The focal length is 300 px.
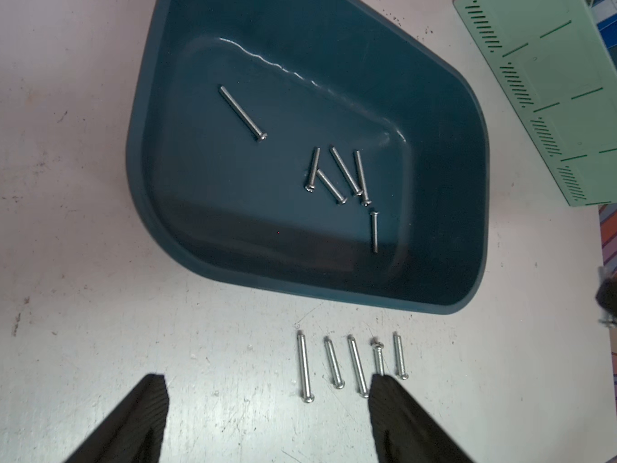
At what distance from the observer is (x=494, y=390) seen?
35.5 centimetres

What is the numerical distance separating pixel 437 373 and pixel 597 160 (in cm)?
33.4

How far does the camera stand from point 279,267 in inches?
8.31

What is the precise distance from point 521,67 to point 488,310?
264mm

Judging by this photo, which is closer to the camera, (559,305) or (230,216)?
(230,216)

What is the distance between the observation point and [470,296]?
0.740ft

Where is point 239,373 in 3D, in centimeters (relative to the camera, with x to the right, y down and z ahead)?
(-4.6, 8.6, 19.6)

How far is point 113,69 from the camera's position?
16.0 centimetres

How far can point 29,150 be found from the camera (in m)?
0.136

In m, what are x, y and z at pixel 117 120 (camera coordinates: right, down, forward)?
(-0.112, -0.061, 0.160)

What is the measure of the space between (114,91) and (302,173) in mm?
133

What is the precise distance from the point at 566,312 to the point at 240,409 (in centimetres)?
46.4

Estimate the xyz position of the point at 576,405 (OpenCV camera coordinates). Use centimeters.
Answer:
(34.0, 20.9, 45.6)

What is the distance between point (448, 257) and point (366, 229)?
64 millimetres

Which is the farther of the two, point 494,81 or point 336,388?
point 494,81

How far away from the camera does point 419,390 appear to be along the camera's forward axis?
0.291 meters

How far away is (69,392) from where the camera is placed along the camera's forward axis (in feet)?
0.467

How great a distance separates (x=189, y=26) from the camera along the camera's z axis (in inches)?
6.82

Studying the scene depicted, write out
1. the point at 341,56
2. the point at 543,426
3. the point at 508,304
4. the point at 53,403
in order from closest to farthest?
the point at 53,403 → the point at 341,56 → the point at 508,304 → the point at 543,426

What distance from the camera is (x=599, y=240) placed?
54.0cm

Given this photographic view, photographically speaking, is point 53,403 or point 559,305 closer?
point 53,403

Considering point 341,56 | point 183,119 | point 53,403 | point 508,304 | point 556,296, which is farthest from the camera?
point 556,296
